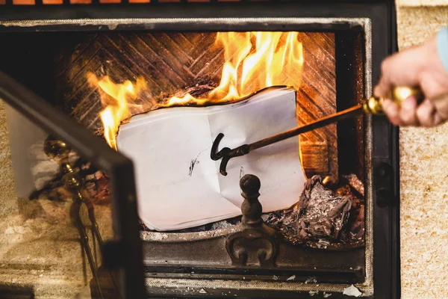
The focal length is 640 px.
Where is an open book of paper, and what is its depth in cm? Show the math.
Pixel: (191, 164)
Endpoints: (136, 177), (297, 140)
Apparent span = sqrt((297 - 136)^2 + (177 - 140)^2) = 165 px
Real span: about 36.4 cm
Distance = focal length * real span / apparent span = 640 * 36.4 / 165 = 141.2 cm
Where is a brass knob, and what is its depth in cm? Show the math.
Pixel: (394, 96)
Endpoints: (363, 108), (421, 90)
Apparent span = sqrt((421 - 363)^2 + (108 - 90)^2) = 61 px
Real span: about 8.7 cm
Distance = focal length * real span / apparent span = 640 * 8.7 / 61 = 91.3 cm
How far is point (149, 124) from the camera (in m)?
1.408
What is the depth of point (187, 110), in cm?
139.4
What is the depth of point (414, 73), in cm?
89.5
